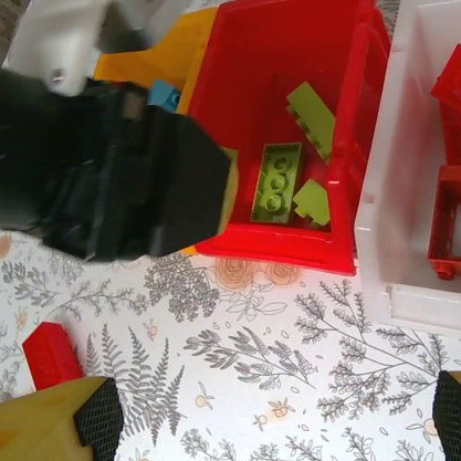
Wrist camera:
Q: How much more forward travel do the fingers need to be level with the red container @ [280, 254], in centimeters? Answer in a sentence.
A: The remaining forward travel before the fingers are even with the red container @ [280, 254] is 17.8 centimeters.
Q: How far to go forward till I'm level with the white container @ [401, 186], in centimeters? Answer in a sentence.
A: The gripper's remaining advance to be level with the white container @ [401, 186] is 15.8 centimeters.
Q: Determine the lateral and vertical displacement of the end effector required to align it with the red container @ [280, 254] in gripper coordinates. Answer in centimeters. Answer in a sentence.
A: The alignment correction needed for the red container @ [280, 254] in the tool frame is 0.6 centimeters right and 6.2 centimeters down.
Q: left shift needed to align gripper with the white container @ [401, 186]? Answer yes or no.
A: no
